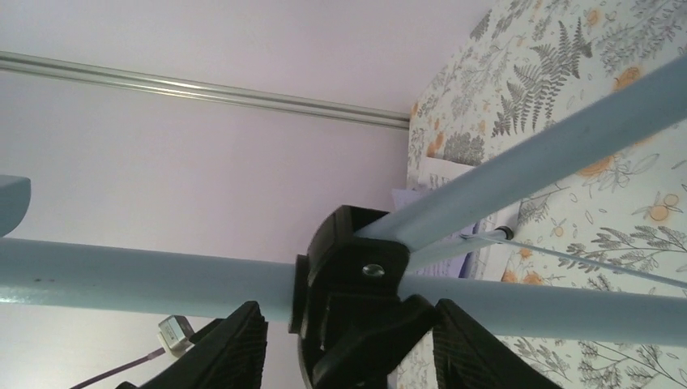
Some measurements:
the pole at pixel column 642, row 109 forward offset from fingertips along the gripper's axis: 0.4in.
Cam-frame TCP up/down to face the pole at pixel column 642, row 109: Up.
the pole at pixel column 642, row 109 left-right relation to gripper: Right.
